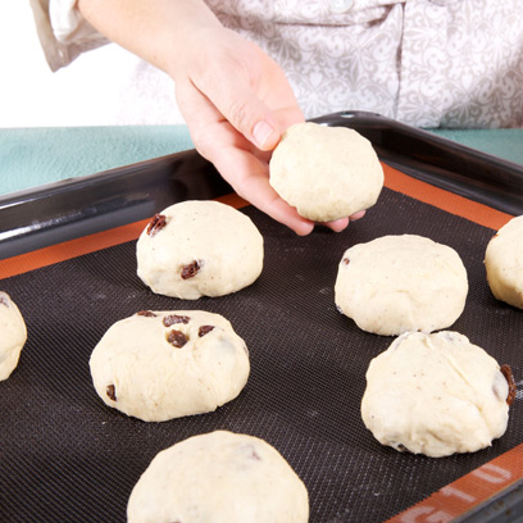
The distance from the camera to the ball of dough near x=169, y=364 is 0.56 m.
